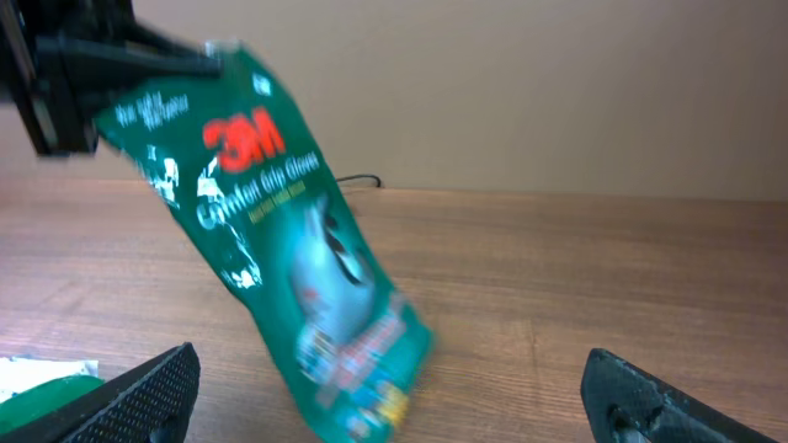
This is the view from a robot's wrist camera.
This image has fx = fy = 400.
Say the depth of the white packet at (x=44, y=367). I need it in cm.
32.6
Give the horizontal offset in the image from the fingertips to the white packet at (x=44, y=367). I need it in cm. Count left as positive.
+28.5
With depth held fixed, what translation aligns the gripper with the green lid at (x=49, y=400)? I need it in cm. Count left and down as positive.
+17.1, +9.4
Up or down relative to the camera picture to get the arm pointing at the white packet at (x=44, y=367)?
down
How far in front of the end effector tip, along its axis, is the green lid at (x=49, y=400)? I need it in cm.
7.0
